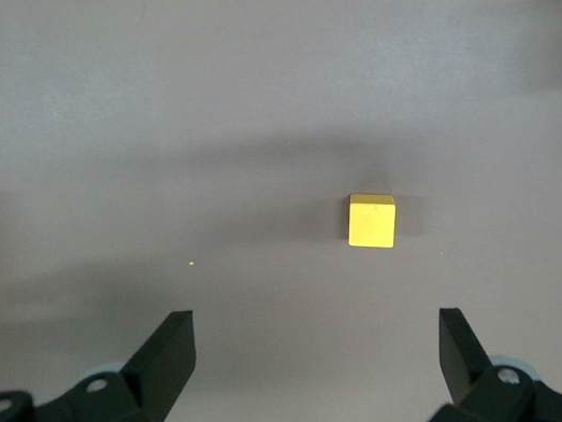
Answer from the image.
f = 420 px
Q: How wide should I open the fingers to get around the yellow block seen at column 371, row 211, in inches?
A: 1.9 inches
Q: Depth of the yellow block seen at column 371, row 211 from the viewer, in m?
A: 0.454 meters
